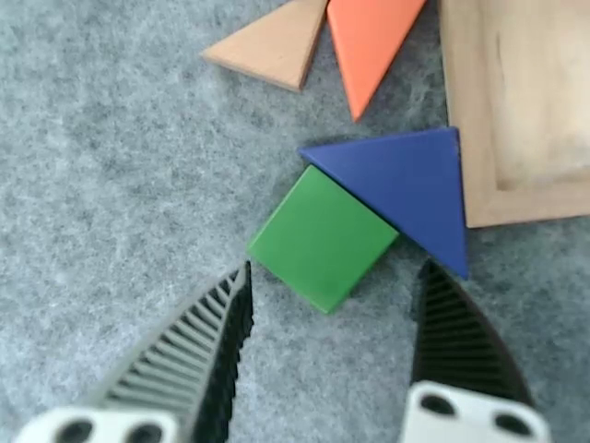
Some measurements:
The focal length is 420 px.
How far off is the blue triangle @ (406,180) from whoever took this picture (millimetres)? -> 129 millimetres
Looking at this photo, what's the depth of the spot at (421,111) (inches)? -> 5.3 inches
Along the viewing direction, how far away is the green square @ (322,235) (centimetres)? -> 13.3 centimetres
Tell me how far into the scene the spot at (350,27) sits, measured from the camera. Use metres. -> 0.127 metres
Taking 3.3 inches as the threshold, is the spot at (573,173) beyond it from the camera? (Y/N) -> Y
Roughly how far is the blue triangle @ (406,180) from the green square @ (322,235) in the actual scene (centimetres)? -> 3.1 centimetres
